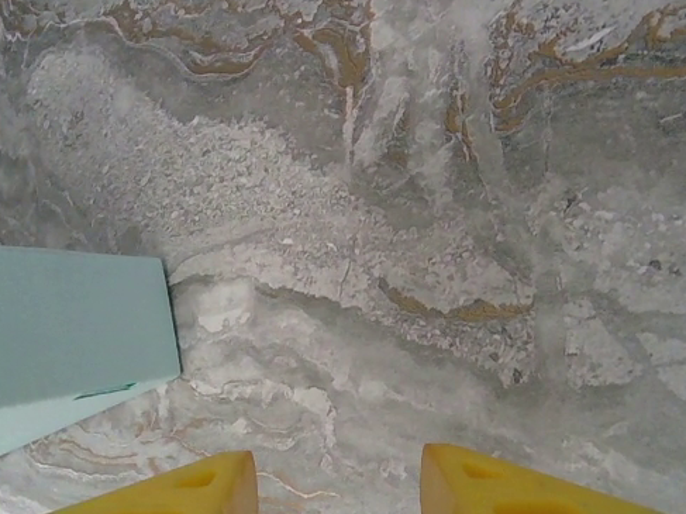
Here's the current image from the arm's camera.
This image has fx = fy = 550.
The spot at (581, 17) appears at a camera distance of 13 centimetres.
By my estimate, the spot at (99, 117) is 21 centimetres from the camera.
By my estimate, the spot at (233, 431) is 17 centimetres from the camera.
Measured from the camera, the spot at (379, 337) is 15 centimetres away.
